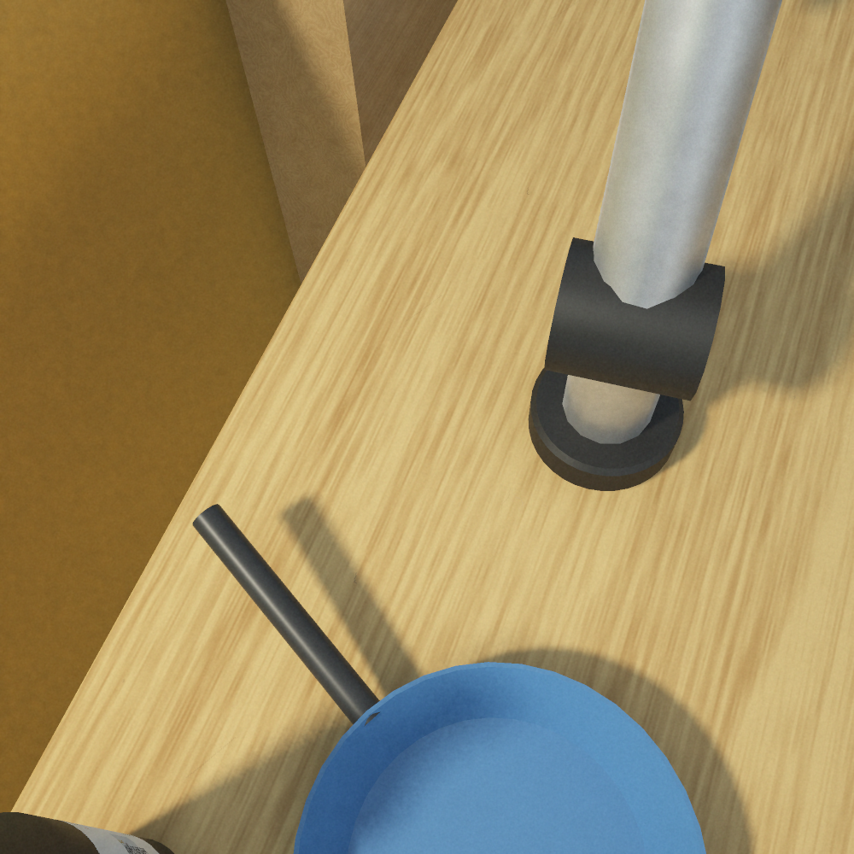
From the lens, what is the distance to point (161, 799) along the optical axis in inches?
23.80

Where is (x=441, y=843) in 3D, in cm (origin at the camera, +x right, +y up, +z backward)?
(0.9, -25.9, -58.2)

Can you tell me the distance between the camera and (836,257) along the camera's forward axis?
779 millimetres

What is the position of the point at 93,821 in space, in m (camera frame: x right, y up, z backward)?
(-0.214, -0.254, -0.600)

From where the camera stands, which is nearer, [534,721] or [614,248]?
[614,248]

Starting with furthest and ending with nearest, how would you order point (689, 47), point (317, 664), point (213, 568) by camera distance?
point (213, 568) → point (317, 664) → point (689, 47)

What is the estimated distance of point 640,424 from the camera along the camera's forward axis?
0.654 meters

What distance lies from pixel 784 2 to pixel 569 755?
2.465ft

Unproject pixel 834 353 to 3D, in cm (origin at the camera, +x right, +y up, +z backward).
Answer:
(32.1, 5.8, -73.7)

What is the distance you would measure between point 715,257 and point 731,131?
1.017 ft

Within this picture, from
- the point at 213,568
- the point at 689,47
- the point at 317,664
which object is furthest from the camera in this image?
the point at 213,568

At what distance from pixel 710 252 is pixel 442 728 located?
448 millimetres

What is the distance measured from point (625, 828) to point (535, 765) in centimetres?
6.6

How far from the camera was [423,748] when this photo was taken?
1.995 ft

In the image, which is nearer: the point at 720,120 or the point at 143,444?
the point at 720,120

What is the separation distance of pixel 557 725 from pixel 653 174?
34.7cm

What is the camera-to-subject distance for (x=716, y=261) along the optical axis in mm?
781

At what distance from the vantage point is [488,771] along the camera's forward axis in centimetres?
60.0

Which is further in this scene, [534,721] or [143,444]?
[143,444]

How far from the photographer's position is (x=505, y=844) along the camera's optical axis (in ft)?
1.904

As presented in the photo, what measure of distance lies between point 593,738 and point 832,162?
0.550 meters

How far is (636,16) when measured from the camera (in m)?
0.918

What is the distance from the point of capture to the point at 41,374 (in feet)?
2.724
